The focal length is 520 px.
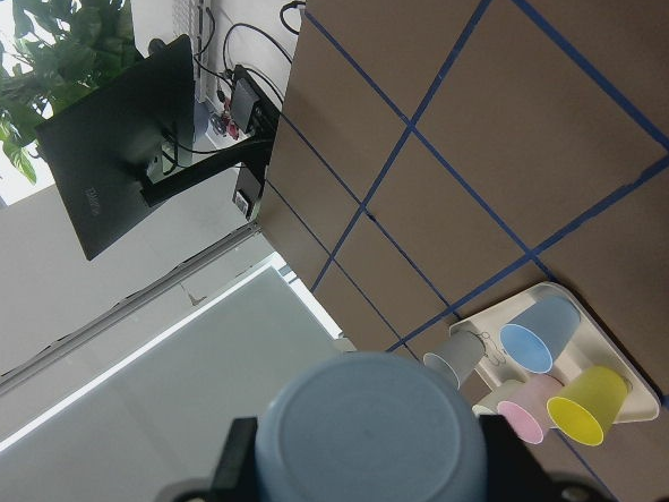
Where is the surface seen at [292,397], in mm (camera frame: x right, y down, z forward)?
(-11, 37, 134)

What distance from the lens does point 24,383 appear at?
1.143m

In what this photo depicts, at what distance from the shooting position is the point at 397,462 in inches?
4.67

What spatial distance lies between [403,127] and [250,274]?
6.325 feet

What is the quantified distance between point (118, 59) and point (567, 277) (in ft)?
7.846

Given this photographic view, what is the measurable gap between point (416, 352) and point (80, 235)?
75.0 cm

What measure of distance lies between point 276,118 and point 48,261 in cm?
171.2

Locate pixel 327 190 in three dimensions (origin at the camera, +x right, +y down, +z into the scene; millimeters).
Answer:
(-13, -115, 1006)

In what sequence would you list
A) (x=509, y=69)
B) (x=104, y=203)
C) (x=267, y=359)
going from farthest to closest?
1. (x=267, y=359)
2. (x=104, y=203)
3. (x=509, y=69)

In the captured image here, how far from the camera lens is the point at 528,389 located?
791mm

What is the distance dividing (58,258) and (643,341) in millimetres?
2370

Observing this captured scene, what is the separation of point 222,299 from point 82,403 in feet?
2.404

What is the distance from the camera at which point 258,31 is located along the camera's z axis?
40.04 inches

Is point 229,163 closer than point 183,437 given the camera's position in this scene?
Yes

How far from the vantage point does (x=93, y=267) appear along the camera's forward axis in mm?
2390

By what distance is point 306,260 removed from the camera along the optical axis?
127.2cm

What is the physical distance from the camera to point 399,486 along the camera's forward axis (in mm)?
115

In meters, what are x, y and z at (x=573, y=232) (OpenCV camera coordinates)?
(0.282, -0.021, 0.619)

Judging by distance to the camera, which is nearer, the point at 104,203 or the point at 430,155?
the point at 430,155

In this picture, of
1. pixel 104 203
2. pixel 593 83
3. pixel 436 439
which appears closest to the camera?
pixel 436 439

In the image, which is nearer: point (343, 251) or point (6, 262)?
point (343, 251)

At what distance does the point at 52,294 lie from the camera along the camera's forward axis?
7.575 feet

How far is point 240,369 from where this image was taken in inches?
95.36
